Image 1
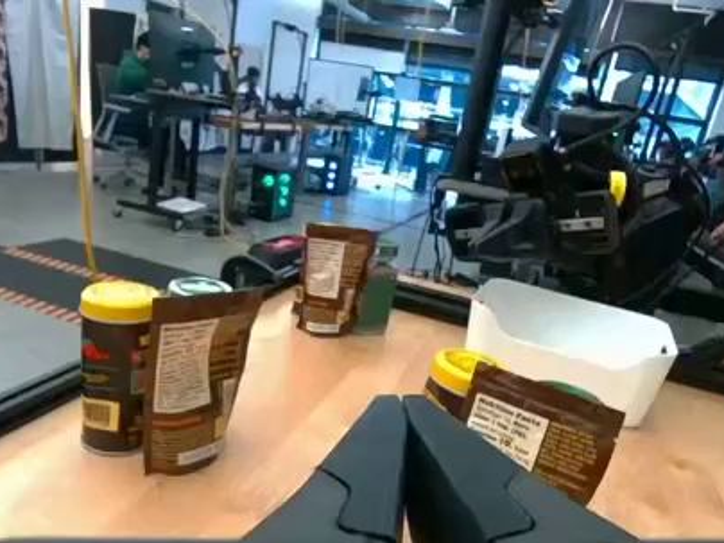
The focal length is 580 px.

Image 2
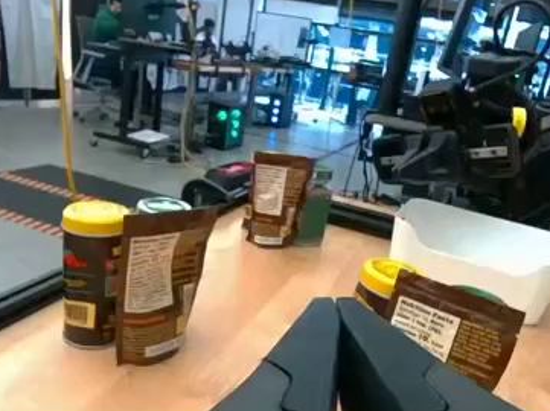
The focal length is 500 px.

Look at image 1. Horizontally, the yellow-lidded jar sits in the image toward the left.
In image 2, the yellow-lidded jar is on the left.
